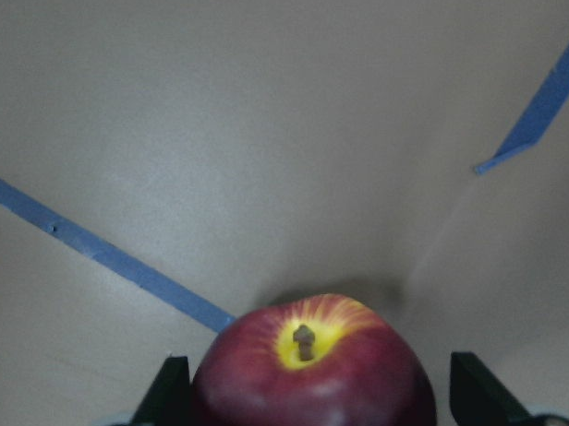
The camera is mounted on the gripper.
1. Could you estimate how far pixel x=271, y=379 is from the camera? (in centimeters) Round it.
12 centimetres
2. What's the distance to pixel x=48, y=88 from the camera position? (in centimeters) Round it.
16 centimetres
3. Compute the depth of pixel x=470, y=235 in camera coordinates. (in centimeters) Round it.
15 centimetres
4. Pixel x=80, y=21 from pixel x=48, y=88, distance? (in centimeters) Round it.
3 centimetres
5. Where along the depth axis is pixel x=455, y=29, counting from the camera? (in centimeters) Round it.
14 centimetres
6. Pixel x=80, y=21 — depth? (in centimeters) Round it.
16 centimetres
7. How far away does pixel x=20, y=20 sit from the point where this was shot? (in centimeters) Round it.
16 centimetres
